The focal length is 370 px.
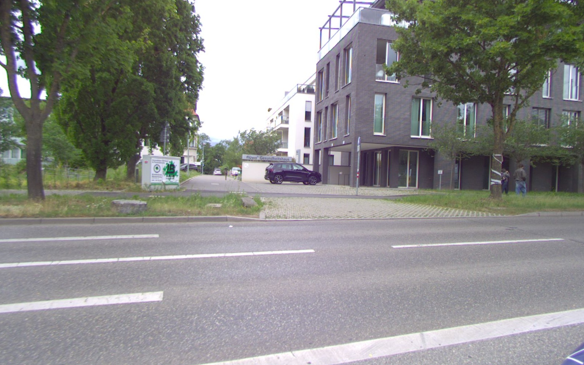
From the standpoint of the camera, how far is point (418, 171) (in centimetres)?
2684

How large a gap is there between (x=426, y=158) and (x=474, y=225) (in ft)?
59.6

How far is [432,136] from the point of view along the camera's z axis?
25048 millimetres

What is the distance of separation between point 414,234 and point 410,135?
1801 centimetres

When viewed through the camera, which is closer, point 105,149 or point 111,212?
point 111,212

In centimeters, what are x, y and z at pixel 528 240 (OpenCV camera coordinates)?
(484, 115, 766)

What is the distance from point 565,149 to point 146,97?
25.5m

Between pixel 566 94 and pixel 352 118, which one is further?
pixel 566 94

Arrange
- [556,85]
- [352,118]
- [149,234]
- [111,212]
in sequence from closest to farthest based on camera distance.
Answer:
[149,234], [111,212], [352,118], [556,85]

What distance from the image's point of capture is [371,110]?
947 inches

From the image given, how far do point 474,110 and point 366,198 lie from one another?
49.2 ft

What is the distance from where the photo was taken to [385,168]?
27406 millimetres

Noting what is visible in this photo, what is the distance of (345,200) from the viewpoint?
50.3 ft

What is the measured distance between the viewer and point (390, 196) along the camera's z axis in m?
17.9

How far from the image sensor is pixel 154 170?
50.4ft

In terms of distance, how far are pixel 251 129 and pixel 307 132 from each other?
11.7m

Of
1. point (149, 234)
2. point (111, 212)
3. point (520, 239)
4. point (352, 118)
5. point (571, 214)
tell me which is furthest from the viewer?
point (352, 118)

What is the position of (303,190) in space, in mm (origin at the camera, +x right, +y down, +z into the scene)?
(653, 407, 20673)

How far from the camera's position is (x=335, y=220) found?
950 centimetres

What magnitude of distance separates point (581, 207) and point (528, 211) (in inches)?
102

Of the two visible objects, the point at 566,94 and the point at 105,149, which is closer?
the point at 105,149

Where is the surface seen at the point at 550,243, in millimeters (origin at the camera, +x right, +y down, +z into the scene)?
(5140, 1168, 7441)

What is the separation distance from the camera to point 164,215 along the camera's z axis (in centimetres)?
864
